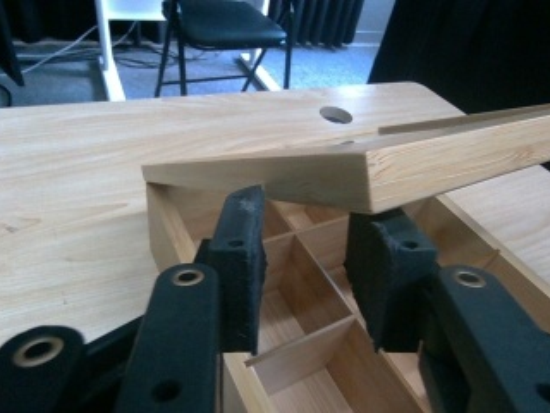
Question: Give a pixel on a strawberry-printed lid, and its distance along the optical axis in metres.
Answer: not found

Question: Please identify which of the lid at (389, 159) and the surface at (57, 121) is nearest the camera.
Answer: the lid at (389, 159)

